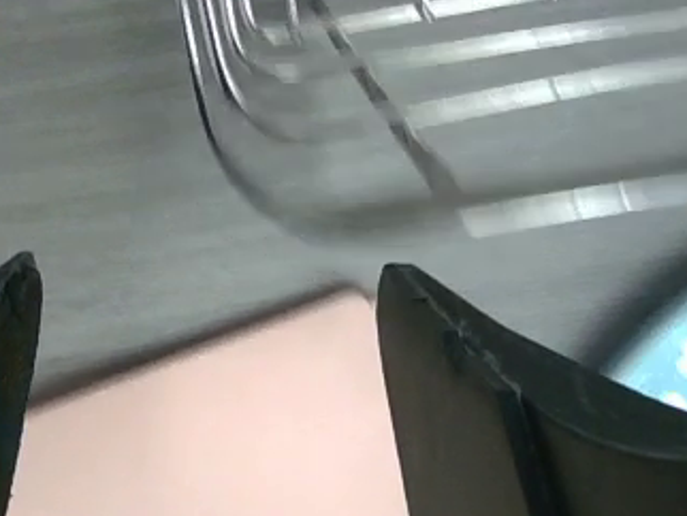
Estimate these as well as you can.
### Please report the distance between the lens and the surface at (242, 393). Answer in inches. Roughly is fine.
The surface at (242, 393) has a depth from the camera of 9 inches.

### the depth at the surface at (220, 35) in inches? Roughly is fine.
The camera sees the surface at (220, 35) at a depth of 8 inches.

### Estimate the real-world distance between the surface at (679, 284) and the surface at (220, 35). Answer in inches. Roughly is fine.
distance from the surface at (679, 284) to the surface at (220, 35) is roughly 6 inches

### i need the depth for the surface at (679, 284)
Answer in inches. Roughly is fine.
The distance between the lens and the surface at (679, 284) is 10 inches.

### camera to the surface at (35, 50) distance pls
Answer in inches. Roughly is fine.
From the lens, the surface at (35, 50) is about 8 inches away.

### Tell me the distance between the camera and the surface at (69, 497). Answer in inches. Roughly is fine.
The distance between the lens and the surface at (69, 497) is 9 inches.

